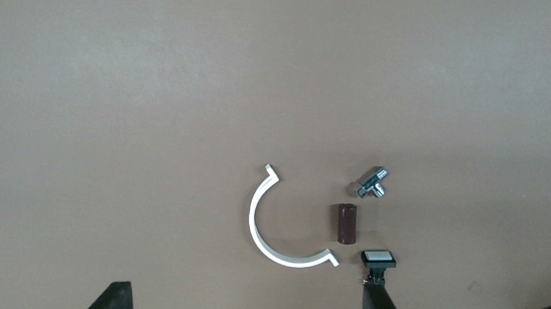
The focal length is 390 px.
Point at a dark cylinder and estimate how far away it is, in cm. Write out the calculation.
Pixel: (346, 209)
Edges: (346, 244), (348, 203)
Size in pixels = √((348 - 346)² + (244 - 203)²) = 41 px
Physical size ≈ 6.5 cm
Distance = focal length × physical size / size in pixels = 390 × 6.5 / 41 = 61.8 cm
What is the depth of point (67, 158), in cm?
62.1
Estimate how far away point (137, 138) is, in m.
0.619
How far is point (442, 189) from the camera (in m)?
0.644
